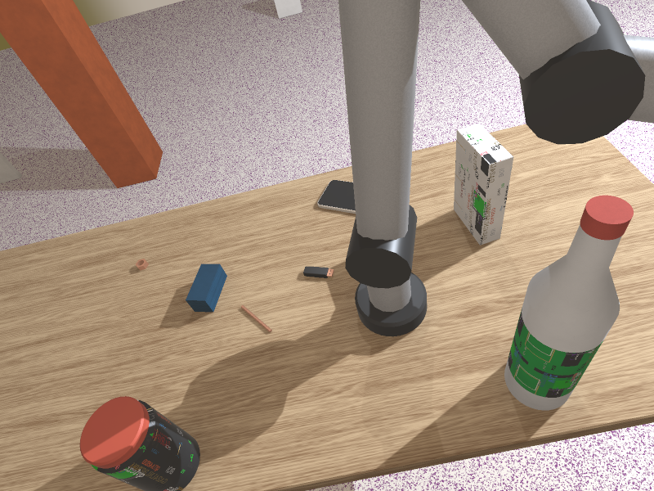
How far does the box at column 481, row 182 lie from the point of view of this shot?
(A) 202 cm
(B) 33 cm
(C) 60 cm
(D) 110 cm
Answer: (C)
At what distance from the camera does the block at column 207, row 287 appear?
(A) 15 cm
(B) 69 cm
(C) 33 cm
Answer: (B)
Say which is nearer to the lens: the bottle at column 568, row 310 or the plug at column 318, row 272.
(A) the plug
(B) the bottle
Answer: (B)
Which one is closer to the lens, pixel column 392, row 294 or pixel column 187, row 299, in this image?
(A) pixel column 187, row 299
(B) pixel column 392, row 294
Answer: (B)
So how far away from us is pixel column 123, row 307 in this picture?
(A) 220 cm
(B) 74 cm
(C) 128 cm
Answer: (B)
